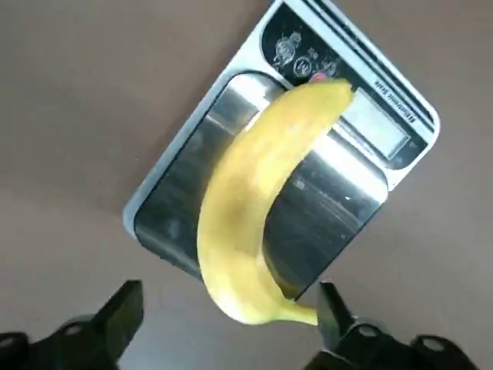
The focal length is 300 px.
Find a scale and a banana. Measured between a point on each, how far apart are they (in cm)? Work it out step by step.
Scale: at (176, 204), depth ≈ 21.3 cm
Banana: at (243, 201), depth ≈ 17.6 cm
Difference in the image plane ≈ 4.9 cm
Depth difference = 21.3 - 17.6 = 3.7 cm
Distance = √(difference in the image plane² + depth difference²) = √(4.9² + 3.7²) = 6.1 cm
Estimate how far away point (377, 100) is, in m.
0.20
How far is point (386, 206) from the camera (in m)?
0.25
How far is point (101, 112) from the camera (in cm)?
21.1
